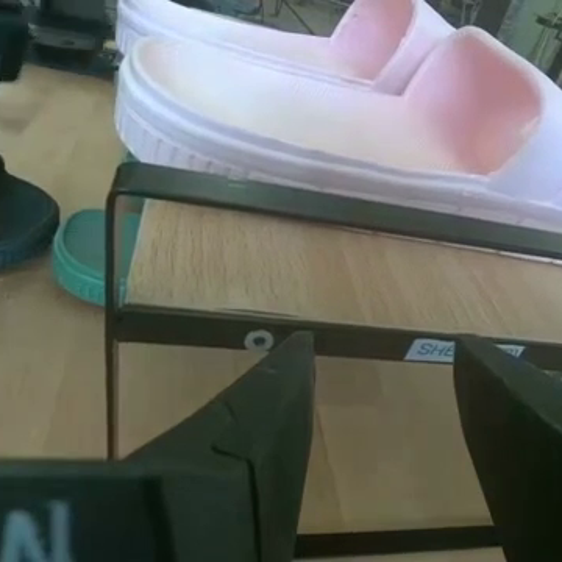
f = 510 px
**Would a rule saying the gripper must be to the left of the dark green slide at pixel (80,241), in the camera's view, be satisfied?**
no

**If a hook dragged the dark green slide at pixel (80,241) horizontally until it reached the nearer side edge of the picture, would it move right or left?**
left

